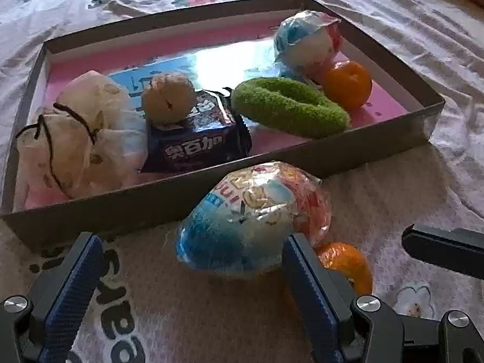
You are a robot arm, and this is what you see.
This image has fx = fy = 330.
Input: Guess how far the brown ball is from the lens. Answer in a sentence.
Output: The z-distance from the camera to the brown ball is 7.1 in.
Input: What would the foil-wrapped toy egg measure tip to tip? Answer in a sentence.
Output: The real-world length of the foil-wrapped toy egg comes to approximately 2.7 in.
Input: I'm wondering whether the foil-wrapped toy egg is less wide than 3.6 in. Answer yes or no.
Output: Yes.
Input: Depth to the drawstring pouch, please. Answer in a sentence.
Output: The camera sees the drawstring pouch at a depth of 6.8 in.
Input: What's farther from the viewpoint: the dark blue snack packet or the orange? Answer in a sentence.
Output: Comparing the orange and the dark blue snack packet, the more distant object is the dark blue snack packet.
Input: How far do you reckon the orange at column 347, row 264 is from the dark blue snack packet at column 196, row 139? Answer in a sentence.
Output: distance from the orange to the dark blue snack packet is roughly 4.1 in
